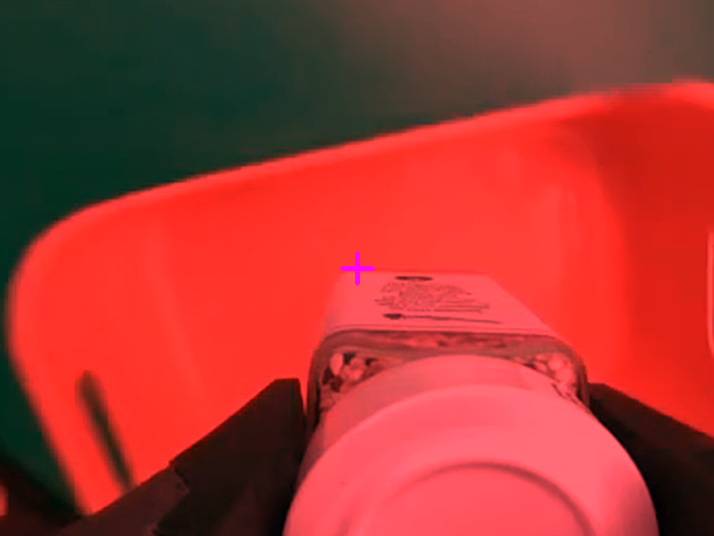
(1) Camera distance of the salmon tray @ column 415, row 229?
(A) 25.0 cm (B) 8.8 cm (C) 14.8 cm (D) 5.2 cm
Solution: (A)
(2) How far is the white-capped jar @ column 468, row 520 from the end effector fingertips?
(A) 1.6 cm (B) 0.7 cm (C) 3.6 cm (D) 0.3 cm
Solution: (C)
